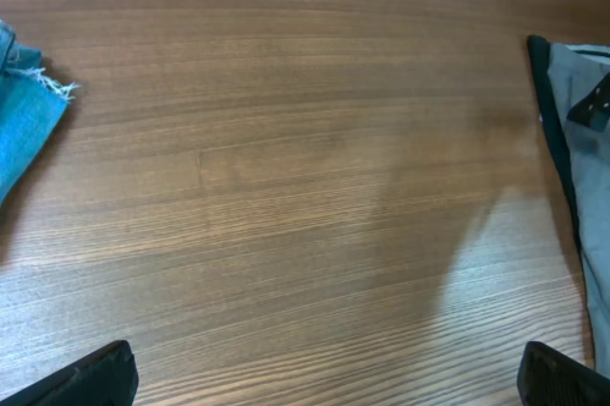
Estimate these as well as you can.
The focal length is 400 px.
1. How far forward of the tool tip is the cloth seen at (3, 103), along the tool axis? Roughly is fine.
About 29cm.
2. How far must the arm move sideways so the gripper is aligned with the cloth seen at (3, 103)? Roughly is fine.
30cm left.
